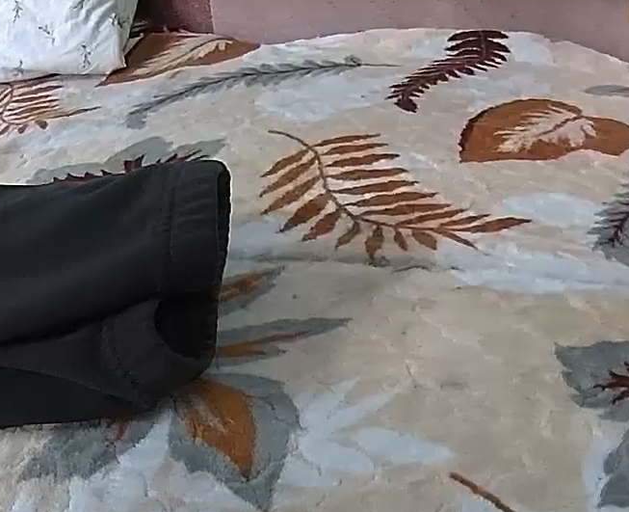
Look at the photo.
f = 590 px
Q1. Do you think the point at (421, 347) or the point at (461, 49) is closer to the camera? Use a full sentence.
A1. Looking at the point at (421, 347) and the point at (461, 49), what sits nearer the lens is the point at (421, 347).

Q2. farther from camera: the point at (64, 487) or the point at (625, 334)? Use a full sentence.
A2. As for the point at (64, 487) and the point at (625, 334), the farther away is the point at (625, 334).

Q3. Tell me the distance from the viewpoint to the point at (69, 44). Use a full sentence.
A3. The point at (69, 44) has a depth from the camera of 56 centimetres.

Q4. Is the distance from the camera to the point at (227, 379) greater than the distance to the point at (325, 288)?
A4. No

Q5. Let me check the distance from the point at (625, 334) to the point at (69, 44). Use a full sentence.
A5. As the crow flies, the point at (625, 334) to the point at (69, 44) is 57 centimetres.

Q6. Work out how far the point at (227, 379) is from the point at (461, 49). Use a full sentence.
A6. The estimated distance from the point at (461, 49) to the point at (227, 379) is 47 centimetres.

